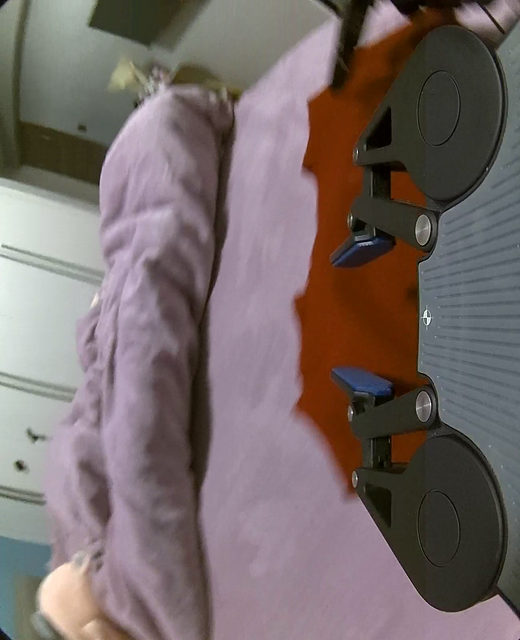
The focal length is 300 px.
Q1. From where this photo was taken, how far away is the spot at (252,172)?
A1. 45 centimetres.

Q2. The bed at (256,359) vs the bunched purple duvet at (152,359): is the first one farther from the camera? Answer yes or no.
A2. No.

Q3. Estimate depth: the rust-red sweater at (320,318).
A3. 25 centimetres.

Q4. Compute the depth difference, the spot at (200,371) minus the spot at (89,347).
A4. -27 centimetres.

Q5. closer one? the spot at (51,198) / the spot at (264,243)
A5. The spot at (264,243).

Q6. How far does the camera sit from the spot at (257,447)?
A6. 31 centimetres.

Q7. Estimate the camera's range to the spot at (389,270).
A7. 20 centimetres.

